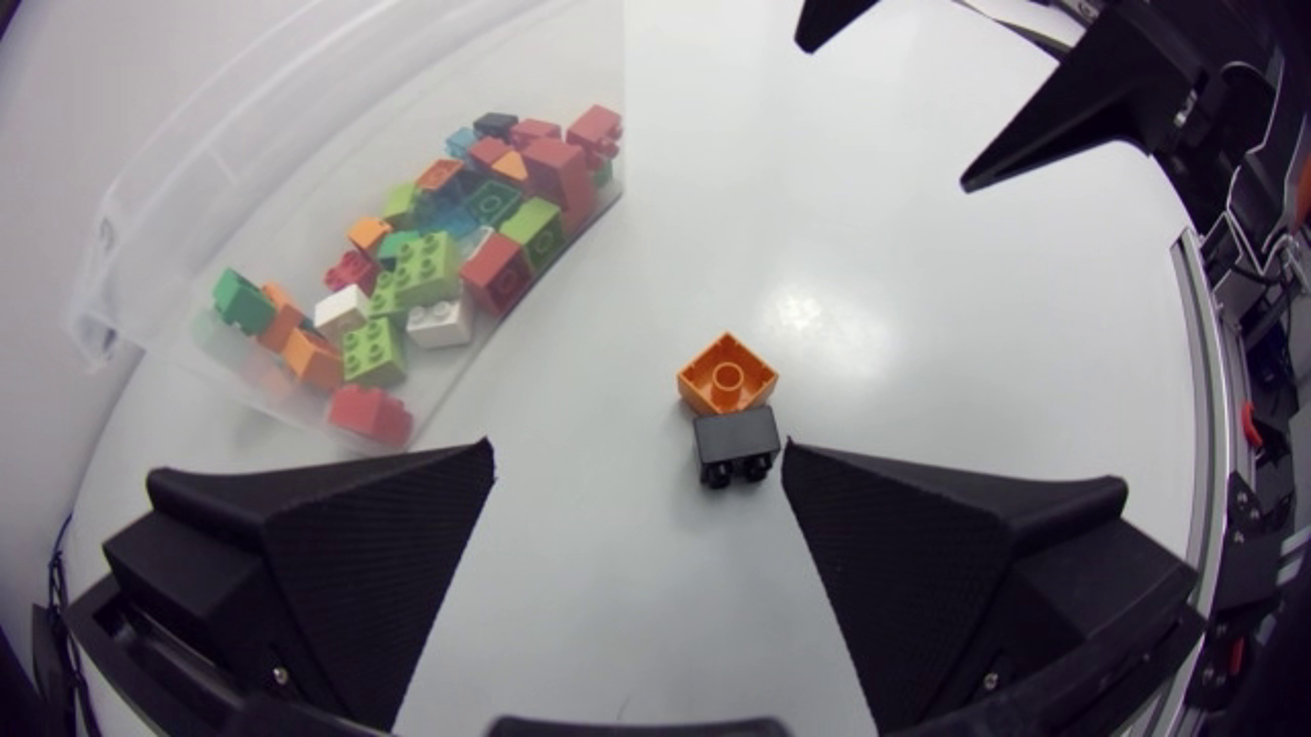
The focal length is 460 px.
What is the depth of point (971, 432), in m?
0.184
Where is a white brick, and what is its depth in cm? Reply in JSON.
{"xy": [343, 308], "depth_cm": 14.4}
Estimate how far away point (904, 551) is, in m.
0.057
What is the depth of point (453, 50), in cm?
13.3
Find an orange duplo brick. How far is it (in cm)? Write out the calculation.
Pixel: (726, 379)
Edge pixels: (698, 410), (753, 355)
Apparent span = √((753 − 698)² + (410 − 355)²) = 78 px
Real span ≈ 3.5 cm
Distance = focal length × real span / apparent span = 460 × 3.5 / 78 = 20.6 cm
